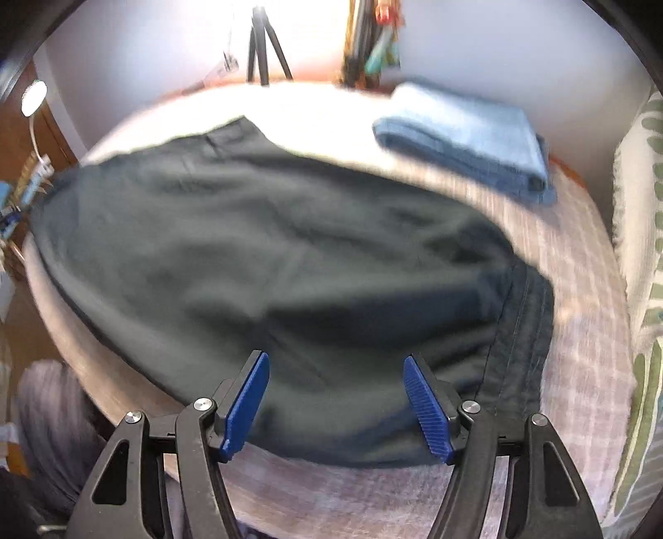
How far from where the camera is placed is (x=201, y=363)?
14.7 cm

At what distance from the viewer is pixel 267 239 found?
0.18m

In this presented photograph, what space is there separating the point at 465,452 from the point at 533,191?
0.29m

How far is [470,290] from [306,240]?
11.5cm

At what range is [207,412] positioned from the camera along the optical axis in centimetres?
6.7

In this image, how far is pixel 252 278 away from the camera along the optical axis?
0.553 feet

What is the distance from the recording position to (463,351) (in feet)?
0.46

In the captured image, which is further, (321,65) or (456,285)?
(321,65)

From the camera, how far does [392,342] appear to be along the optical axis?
150mm

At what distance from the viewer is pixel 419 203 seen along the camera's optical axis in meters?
0.19

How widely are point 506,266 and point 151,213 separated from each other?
1.040ft

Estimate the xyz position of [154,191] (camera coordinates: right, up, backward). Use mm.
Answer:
(-200, 104, -219)

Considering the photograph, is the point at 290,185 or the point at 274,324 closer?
the point at 274,324

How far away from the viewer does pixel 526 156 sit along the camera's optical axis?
211 millimetres

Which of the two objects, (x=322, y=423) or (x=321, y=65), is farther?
(x=321, y=65)

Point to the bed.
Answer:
[580, 290]

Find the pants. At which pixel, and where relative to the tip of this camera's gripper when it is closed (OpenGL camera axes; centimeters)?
(269,257), offset (-4.7, 5.7, -4.7)

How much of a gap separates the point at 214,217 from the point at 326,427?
7.18 inches

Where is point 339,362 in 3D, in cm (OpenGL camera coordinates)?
(0.2, -4.4, -14.7)
